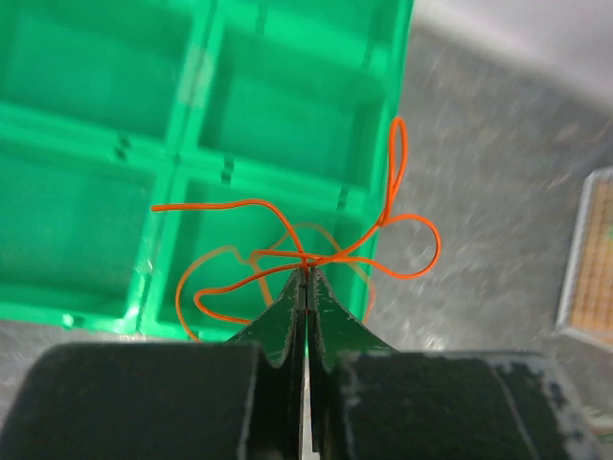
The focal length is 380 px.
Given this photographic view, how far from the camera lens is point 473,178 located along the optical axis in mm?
421

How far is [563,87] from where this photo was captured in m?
0.47

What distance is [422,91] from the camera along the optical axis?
413 millimetres

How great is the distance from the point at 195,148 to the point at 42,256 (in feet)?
0.53

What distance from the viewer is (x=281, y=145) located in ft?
1.18

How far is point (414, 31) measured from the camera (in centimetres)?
41.7

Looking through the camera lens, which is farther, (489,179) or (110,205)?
(489,179)

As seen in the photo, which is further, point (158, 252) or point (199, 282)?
point (199, 282)

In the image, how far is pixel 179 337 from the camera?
0.823 ft

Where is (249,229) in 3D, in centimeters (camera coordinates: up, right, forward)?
(0.1, -5.8, 34.6)

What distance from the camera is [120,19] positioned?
291 millimetres

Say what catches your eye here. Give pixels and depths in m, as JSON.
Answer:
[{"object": "green bins", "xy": [96, 96], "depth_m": 0.318}]

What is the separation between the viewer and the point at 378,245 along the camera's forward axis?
1.254ft

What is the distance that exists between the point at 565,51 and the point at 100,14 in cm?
50.1

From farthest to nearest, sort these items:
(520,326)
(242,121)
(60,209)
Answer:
(520,326) → (242,121) → (60,209)

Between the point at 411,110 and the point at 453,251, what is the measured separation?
15.9 cm

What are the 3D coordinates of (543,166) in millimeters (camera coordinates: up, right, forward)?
(78, 280, 451)

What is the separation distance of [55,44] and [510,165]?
47.3 centimetres
